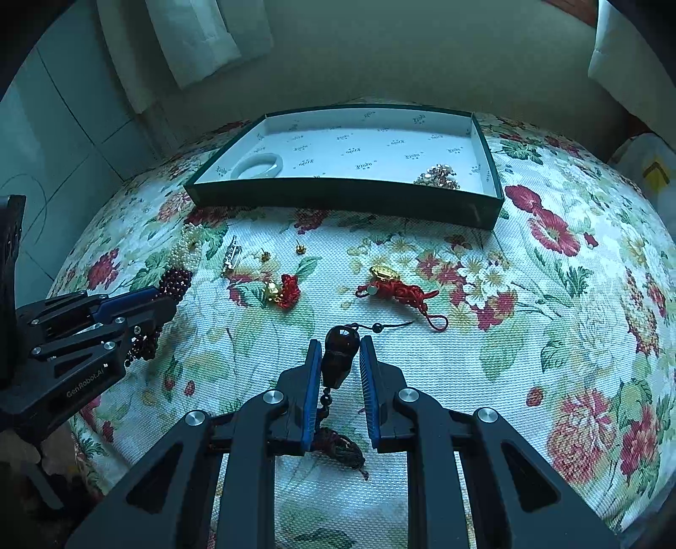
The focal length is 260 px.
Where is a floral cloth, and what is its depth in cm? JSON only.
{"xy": [557, 303], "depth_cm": 14.7}
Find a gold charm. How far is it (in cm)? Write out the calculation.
Position in the image: (383, 273)
Edges: (369, 268), (399, 278)
Apparent size = √((399 - 369)² + (278 - 268)²) = 32 px
Real size ≈ 2.2 cm
Depth = focal length × real size / apparent size = 260 × 2.2 / 32 = 17.9 cm
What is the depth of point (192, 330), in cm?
18.1
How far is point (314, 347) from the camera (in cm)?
11.2
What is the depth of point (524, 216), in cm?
19.9
